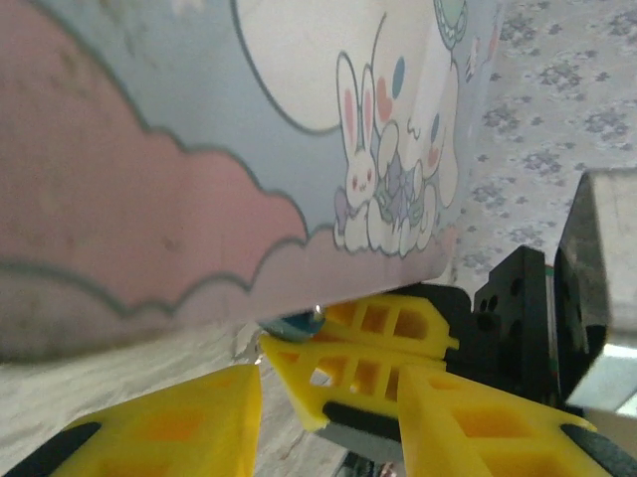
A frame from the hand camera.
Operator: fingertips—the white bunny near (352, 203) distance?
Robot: 4.4 centimeters
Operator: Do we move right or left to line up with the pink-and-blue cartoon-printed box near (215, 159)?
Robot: left
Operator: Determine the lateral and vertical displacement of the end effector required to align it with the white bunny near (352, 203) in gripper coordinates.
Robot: 0.5 centimeters right and 4.3 centimeters up
